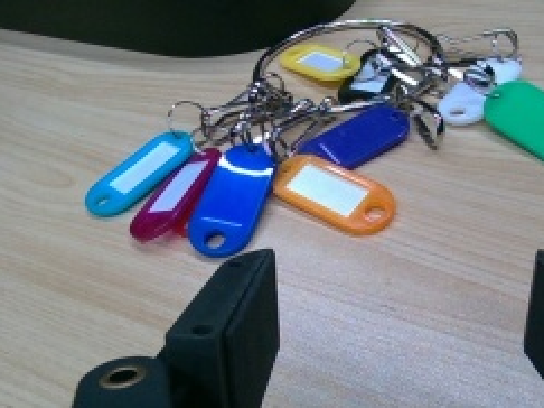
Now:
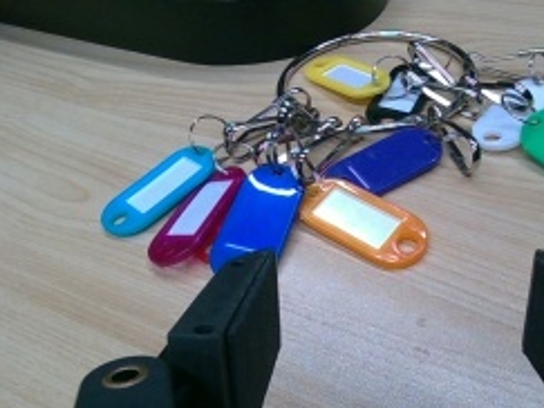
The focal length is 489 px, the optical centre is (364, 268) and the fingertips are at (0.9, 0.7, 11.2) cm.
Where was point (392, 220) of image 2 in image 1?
[361, 191]
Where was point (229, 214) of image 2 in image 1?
[206, 190]
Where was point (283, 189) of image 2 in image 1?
[259, 170]
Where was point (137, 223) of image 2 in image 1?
[119, 203]
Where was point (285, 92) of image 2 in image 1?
[260, 78]
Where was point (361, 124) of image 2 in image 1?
[332, 104]
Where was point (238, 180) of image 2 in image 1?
[214, 159]
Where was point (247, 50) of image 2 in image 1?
[223, 42]
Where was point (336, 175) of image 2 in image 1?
[308, 152]
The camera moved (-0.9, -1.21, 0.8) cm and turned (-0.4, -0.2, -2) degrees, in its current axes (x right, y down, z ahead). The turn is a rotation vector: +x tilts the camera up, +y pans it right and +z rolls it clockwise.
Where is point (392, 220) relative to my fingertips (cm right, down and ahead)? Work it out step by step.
Match in image 1: (361, 191)
Lens distortion: small
Corrected for the turn = (361, 191) rotated by (0.4, 0.2, 2) degrees = (365, 187)
Shift in y = 187 − 220 = -33 px
Pixels from centre = 187 − 268 = -81 px
Depth = (focal length × move down − pixels from centre × move ahead) ÷ shift = (489 × (-1.21) − (-81) × 0.8) ÷ (-33) = (-591.69 − (-64.8)) ÷ (-33) = -526.89 ÷ (-33) = 16.0 cm
Right of the camera = (x − centre x) × depth ÷ focal length = (392 − 364) × 16.0 ÷ 489 = 0.9 cm
Down from the camera = (y − centre y) × depth ÷ focal length = (220 − 268) × 16.0 ÷ 489 = -1.6 cm
From the fingertips = (right, down, depth) − fingertips = (0.9, -1.6, 16.0) − (0.9, 0.7, 11.2) = (0.0, -2.3, 4.8) cm
Between the fingers? no
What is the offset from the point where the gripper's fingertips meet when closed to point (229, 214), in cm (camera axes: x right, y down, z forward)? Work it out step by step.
Match in image 1: (206, 190)
Lens distortion: small
Corrected for the turn = (206, 190) rotated by (0.4, 0.2, 2) degrees = (211, 181)
Shift in y = 181 − 214 = -33 px
Pixels from centre = 181 − 268 = -87 px
Depth = (focal length × move down − pixels from centre × move ahead) ÷ shift = (489 × (-1.21) − (-87) × 0.8) ÷ (-33) = (-591.69 − (-69.6)) ÷ (-33) = -522.09 ÷ (-33) = 15.8 cm
Right of the camera = (x − centre x) × depth ÷ focal length = (229 − 364) × 15.8 ÷ 489 = -4.4 cm
Down from the camera = (y − centre y) × depth ÷ focal length = (214 − 268) × 15.8 ÷ 489 = -1.7 cm
From the fingertips = (right, down, depth) − fingertips = (-4.4, -1.7, 15.8) − (0.9, 0.7, 11.2) = (-5.3, -2.4, 4.6) cm
Between the fingers? no
